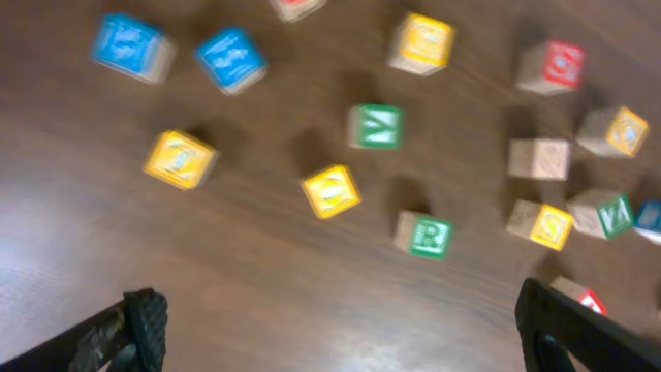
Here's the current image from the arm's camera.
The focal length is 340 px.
Looking at this photo, is the point at x=589, y=71 farther from the camera than the point at x=223, y=154? Answer: yes
In this photo, does the point at x=483, y=120 lie less than 0.1 m from the point the shot was taken from? Answer: no
How far off is the point at x=239, y=233 from the point at x=211, y=342? [meters] Digits only. Answer: 0.094
What's the length of the vector from the point at x=589, y=71 to the point at x=483, y=120? [meters] Digits only. Answer: 0.111
Estimate depth: the point at x=53, y=156. [meters] Digits only. Answer: 0.239
